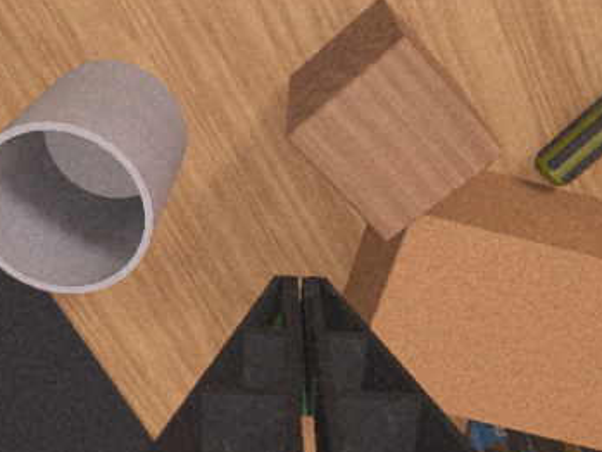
Query: What is the depth value of the mug at <68, 182> in cm? Round it. Tell me briefly.
Result: The mug at <68, 182> sits about 35 cm away.
Query: Which is nearer to the camera, would you say: the box at <594, 325> or the block at <385, 121>? Tell me briefly.
Result: The block, I think.
Query: Not the pixel distance, the real one: how far is the box at <594, 325> from the block at <385, 121> in cm? Round it. Tell me briefly.
Result: Close to 13 cm.
